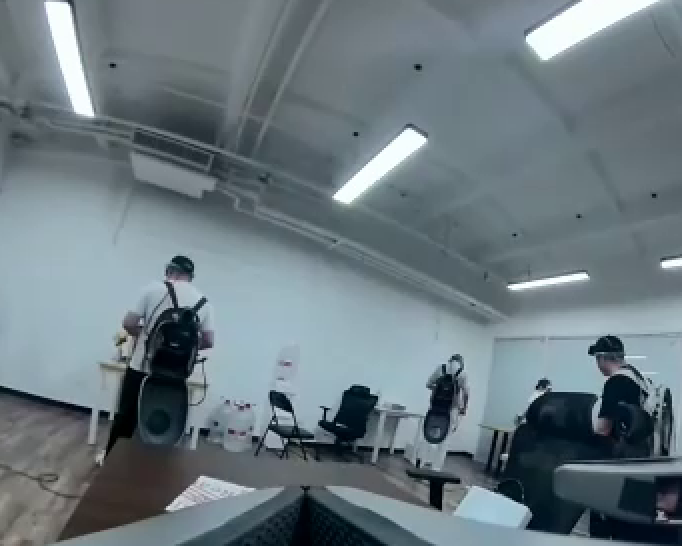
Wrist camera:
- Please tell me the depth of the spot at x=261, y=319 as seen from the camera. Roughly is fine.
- 3.67 metres
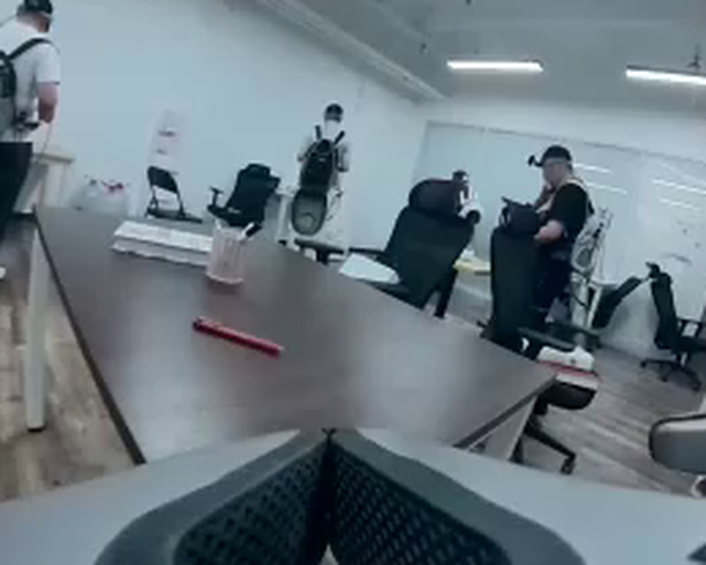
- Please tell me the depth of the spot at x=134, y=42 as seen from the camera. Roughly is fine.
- 3.17 metres
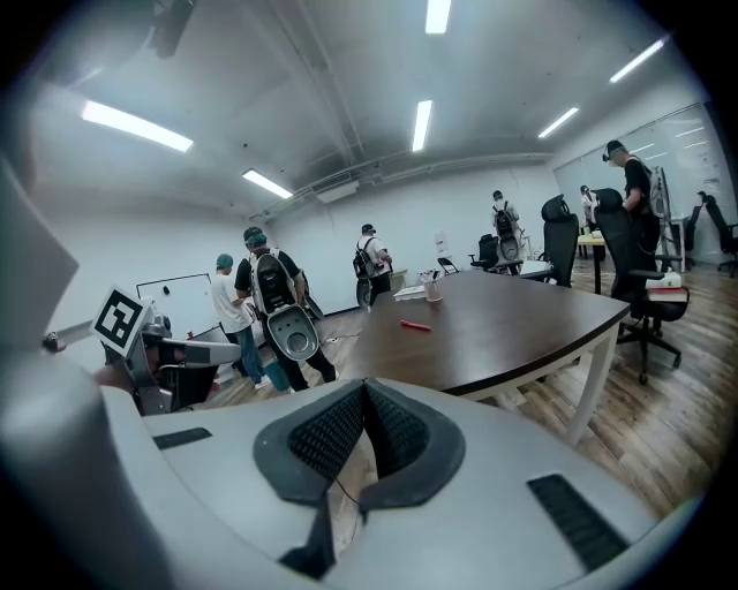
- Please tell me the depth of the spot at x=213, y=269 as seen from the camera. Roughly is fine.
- 2.60 metres
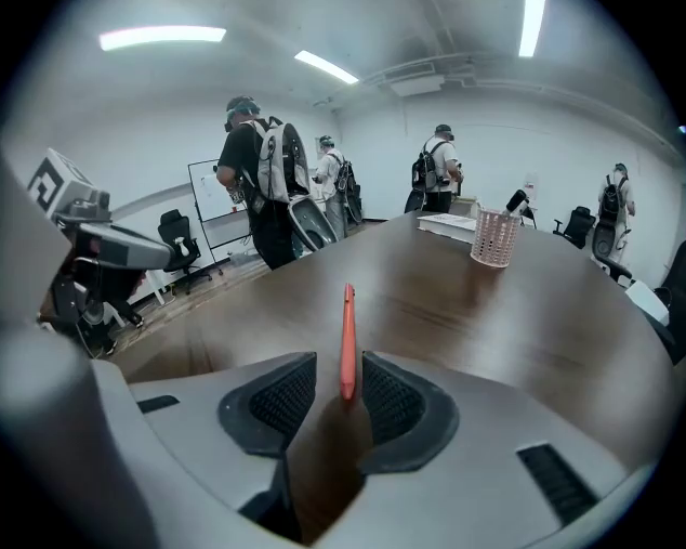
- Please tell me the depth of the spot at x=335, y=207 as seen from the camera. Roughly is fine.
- 2.30 metres
